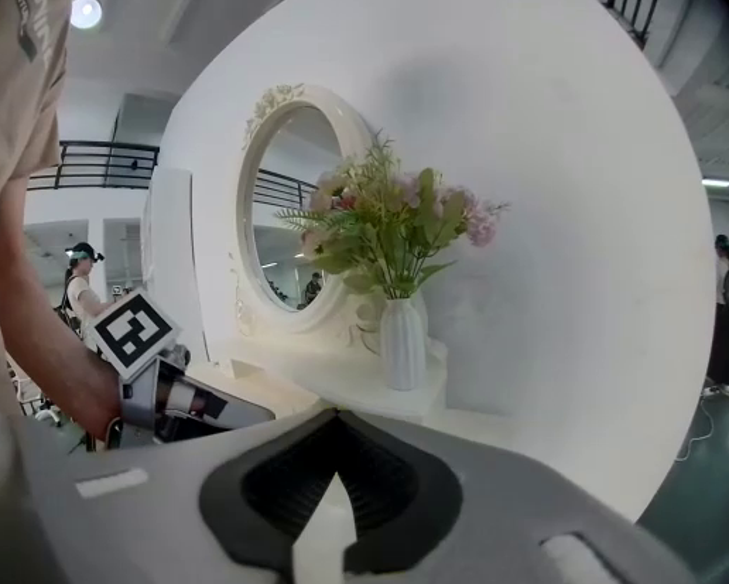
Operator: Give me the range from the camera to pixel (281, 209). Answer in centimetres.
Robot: 55.7 cm.
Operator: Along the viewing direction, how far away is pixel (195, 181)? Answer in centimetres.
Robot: Looks like 94.4 cm.
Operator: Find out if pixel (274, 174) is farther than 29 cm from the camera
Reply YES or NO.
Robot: YES
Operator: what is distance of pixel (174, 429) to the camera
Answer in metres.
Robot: Maybe 0.114 m.
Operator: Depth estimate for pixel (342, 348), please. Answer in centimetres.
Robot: Close to 43.3 cm.
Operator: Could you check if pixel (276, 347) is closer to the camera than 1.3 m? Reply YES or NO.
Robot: YES
